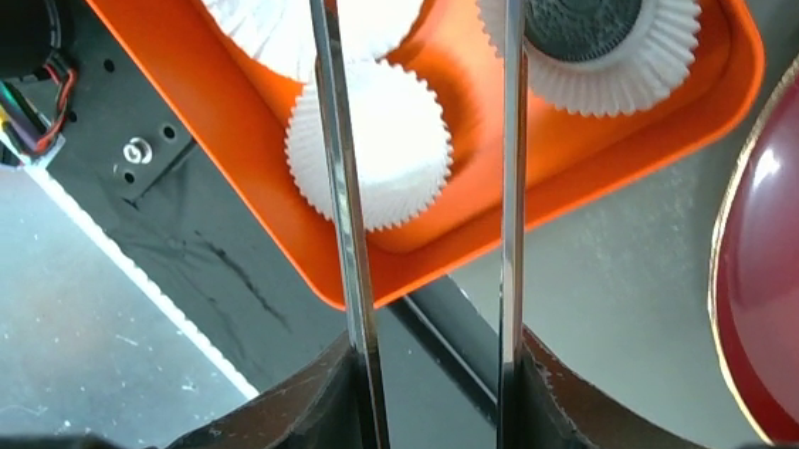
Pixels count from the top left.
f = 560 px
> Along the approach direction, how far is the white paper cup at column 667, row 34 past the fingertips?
It's 0.100 m.
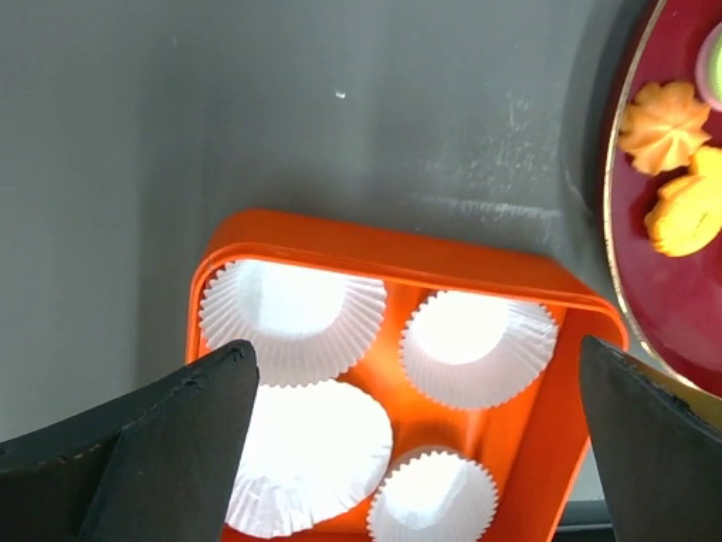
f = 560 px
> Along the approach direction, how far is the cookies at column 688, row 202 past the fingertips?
It's 0.120 m.
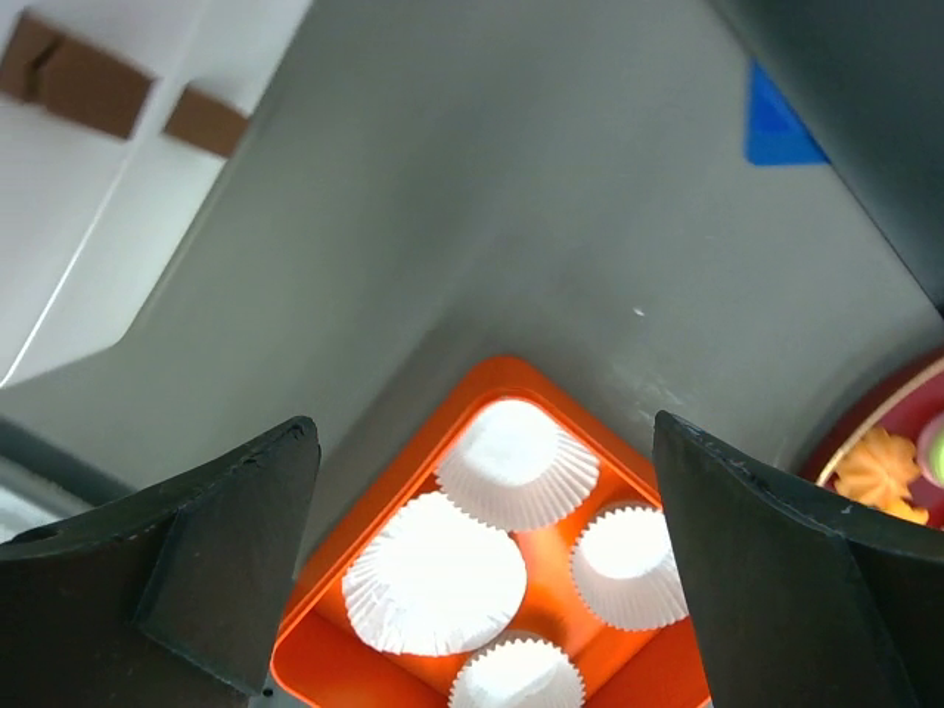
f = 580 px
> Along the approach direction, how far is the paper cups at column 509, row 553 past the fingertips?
It's 0.032 m.
